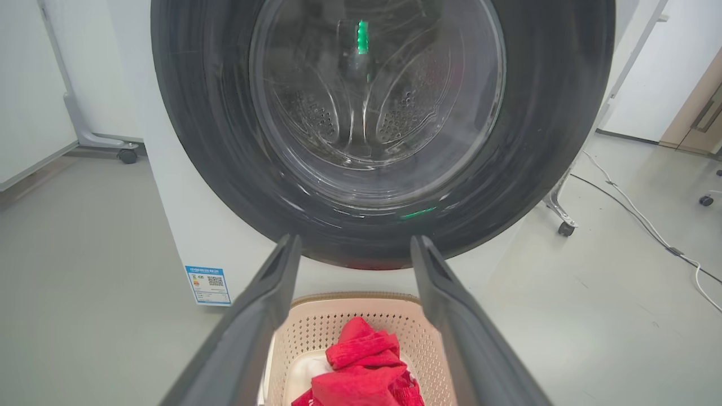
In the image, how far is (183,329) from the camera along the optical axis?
19.58 inches

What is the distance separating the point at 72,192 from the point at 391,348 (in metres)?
0.924

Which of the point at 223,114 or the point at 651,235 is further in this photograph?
the point at 651,235

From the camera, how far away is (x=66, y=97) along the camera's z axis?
805 mm

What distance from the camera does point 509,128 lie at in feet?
1.097

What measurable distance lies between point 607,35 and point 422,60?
0.178m

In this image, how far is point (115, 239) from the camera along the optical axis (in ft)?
2.048

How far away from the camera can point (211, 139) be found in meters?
0.343

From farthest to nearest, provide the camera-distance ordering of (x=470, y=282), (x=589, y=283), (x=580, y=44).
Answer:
(x=589, y=283) > (x=470, y=282) > (x=580, y=44)

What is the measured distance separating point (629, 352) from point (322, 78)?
91.4cm

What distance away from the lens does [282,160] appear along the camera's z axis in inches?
15.51

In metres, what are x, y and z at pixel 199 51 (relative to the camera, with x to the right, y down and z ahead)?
(-0.173, -0.157, 0.292)

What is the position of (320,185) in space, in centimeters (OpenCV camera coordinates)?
(-6.1, -1.7, 41.7)

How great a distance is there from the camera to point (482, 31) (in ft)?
0.995

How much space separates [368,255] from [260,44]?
319 millimetres

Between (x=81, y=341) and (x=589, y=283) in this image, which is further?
(x=589, y=283)

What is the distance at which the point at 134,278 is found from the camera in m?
0.558

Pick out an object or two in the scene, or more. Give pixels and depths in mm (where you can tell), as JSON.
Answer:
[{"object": "cable", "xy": [637, 220]}, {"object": "basket", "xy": [321, 321], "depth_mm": 488}, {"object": "clothes", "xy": [361, 366], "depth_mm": 389}, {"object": "steel drum", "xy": [361, 107], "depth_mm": 378}]
